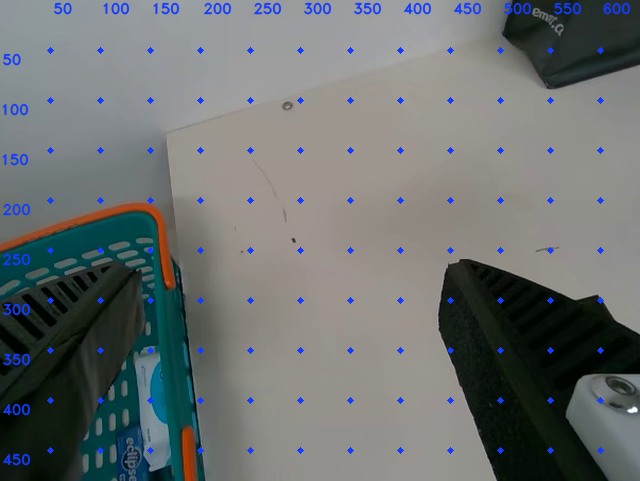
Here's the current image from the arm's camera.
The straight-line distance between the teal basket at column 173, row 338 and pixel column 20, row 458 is 12.1 inches.
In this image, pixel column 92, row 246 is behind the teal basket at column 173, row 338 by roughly 4.6 inches.
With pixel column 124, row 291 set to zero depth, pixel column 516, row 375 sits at -1.1 inches.
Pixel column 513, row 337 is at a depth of 3.3 inches.
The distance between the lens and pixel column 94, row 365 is 3.5 inches.
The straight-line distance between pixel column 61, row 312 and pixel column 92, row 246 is 17.1 inches.
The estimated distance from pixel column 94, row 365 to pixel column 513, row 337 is 3.5 inches.
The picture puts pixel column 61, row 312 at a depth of 3.5 inches.
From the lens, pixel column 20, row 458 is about 2.6 inches away.
